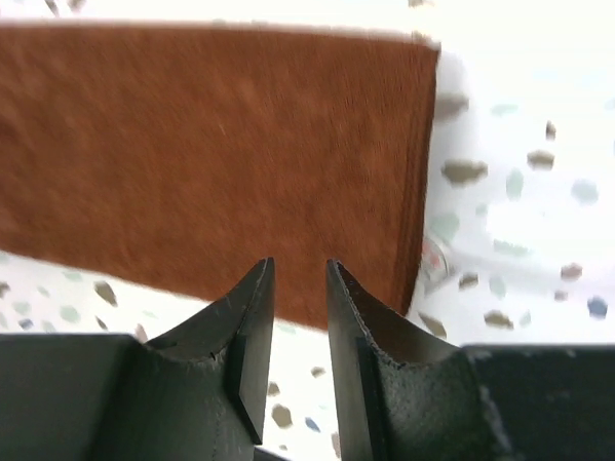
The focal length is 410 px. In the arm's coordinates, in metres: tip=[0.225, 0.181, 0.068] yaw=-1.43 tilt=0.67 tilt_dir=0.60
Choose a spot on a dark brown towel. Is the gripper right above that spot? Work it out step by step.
Dark brown towel: pixel (163, 157)
Spot straight below the gripper: (335, 229)
Gap right in the image ≈ -0.097 m
Gap up in the image ≈ 0.031 m
Image right, in the arm's axes = (cos(yaw), sin(yaw)) = (cos(-1.43), sin(-1.43)) = (0.140, -0.990)
Image up, in the arm's axes = (-sin(yaw), cos(yaw)) = (0.990, 0.140)
Move = gap right × image right + gap up × image up = -0.097 × (0.140, -0.990) + 0.031 × (0.990, 0.140) = (0.017, 0.100) m
New position = tip + move = (0.225, 0.181) + (0.017, 0.100) = (0.242, 0.281) m
Distance to move = √(0.017² + 0.100²) = 0.101 m
Lined up (within 0.02 m)? 0.101 ≥ 0.02, so no
